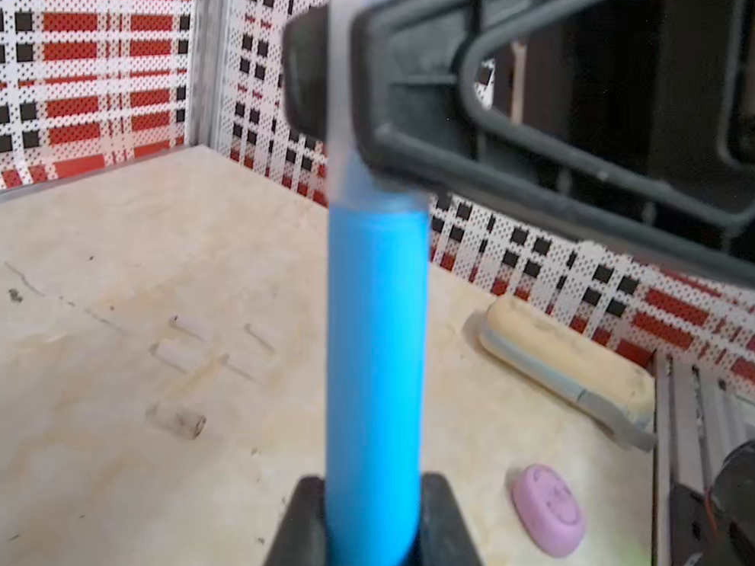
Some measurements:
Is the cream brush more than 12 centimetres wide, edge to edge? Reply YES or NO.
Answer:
NO
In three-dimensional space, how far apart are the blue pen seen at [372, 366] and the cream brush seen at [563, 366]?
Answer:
49.7 centimetres
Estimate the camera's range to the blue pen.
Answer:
6.4 centimetres
